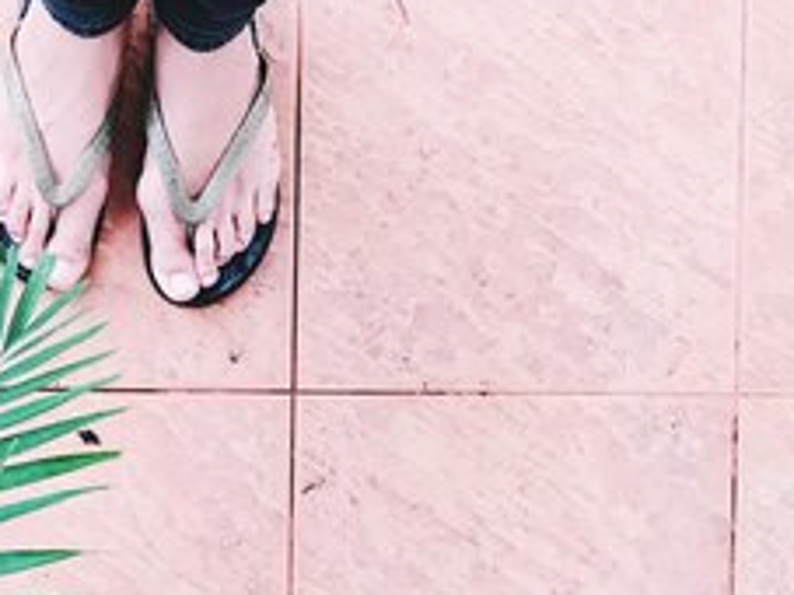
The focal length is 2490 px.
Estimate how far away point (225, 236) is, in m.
1.859
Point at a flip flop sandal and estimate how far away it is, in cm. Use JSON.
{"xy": [40, 155], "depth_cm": 183.2}
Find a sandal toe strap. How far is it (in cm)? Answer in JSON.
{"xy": [225, 162], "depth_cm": 182.4}
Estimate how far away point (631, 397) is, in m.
1.898
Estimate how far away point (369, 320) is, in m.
1.901
